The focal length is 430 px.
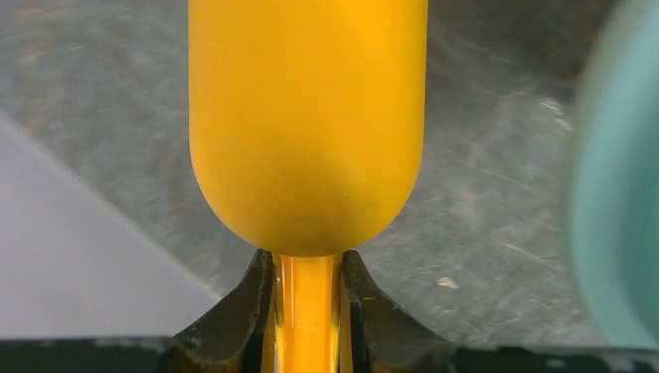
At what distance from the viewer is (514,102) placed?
0.167 m

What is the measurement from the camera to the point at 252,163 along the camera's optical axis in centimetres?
9.4

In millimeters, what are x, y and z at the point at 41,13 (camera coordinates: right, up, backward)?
(-145, 87, -212)

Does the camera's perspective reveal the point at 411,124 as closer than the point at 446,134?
Yes

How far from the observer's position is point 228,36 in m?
0.091

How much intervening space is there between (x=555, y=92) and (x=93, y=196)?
338mm

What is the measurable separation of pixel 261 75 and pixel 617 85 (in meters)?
0.132

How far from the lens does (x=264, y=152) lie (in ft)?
0.306

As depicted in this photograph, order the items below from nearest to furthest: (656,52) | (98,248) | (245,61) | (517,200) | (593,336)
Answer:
1. (245,61)
2. (656,52)
3. (517,200)
4. (593,336)
5. (98,248)

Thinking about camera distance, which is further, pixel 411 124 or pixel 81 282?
pixel 81 282

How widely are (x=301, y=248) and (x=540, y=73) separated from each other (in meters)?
0.116

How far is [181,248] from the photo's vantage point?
0.944 feet

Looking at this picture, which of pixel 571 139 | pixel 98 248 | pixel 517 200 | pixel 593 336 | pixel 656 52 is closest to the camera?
pixel 656 52

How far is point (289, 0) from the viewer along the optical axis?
0.282ft

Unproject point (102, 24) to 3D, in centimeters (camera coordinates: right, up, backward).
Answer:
(-10.9, 7.8, -20.4)

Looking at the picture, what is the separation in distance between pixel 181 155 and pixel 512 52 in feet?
0.564

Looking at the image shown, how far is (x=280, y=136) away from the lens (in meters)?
0.092

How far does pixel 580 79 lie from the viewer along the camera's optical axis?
0.156m

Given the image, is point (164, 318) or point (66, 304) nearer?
point (66, 304)

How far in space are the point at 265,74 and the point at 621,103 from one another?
136 millimetres

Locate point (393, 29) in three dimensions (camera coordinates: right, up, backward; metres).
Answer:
(0.014, 0.034, -0.094)

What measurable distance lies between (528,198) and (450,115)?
51 mm

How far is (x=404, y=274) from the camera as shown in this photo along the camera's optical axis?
23.6cm
